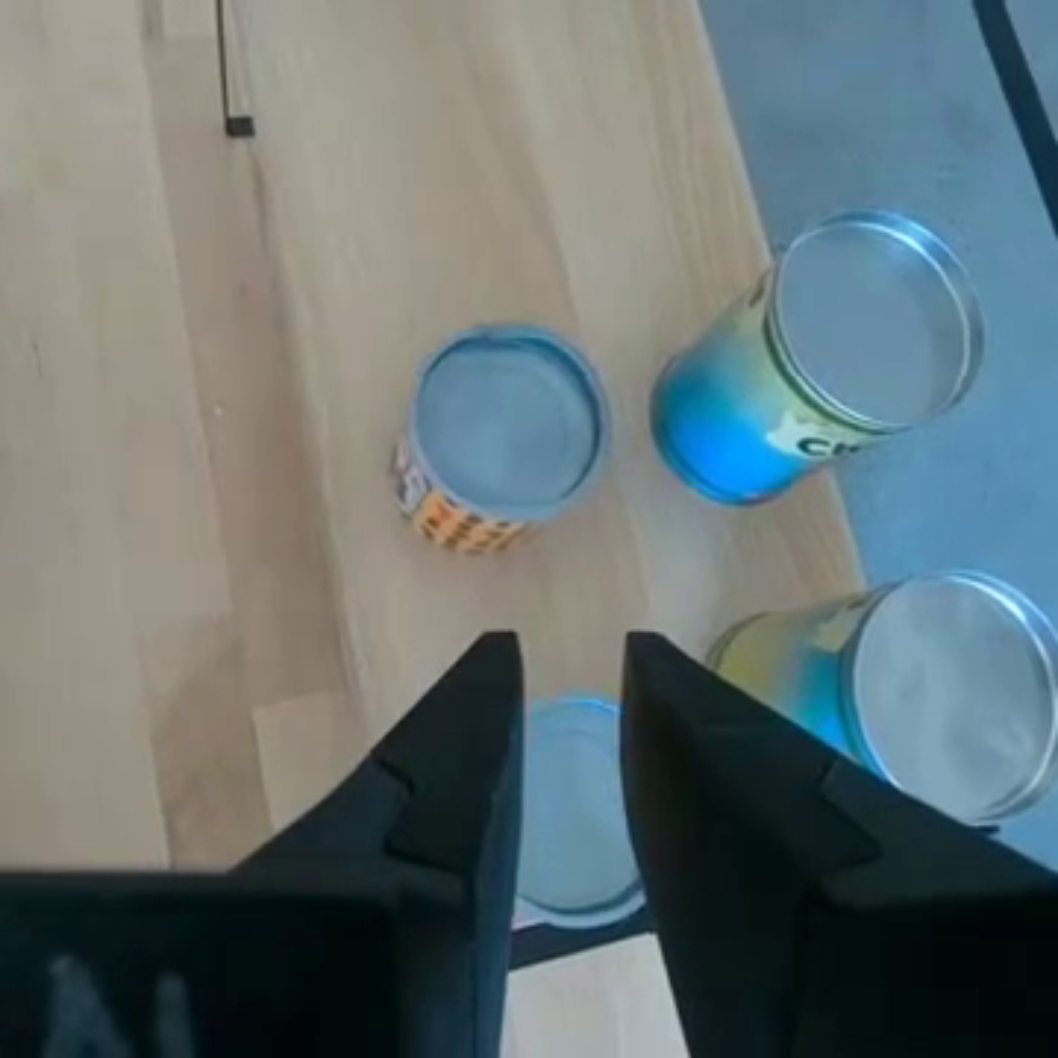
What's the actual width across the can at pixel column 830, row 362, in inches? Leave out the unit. 2.3
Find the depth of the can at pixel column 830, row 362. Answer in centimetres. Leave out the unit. 27.1
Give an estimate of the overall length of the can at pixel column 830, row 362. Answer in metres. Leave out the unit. 0.113
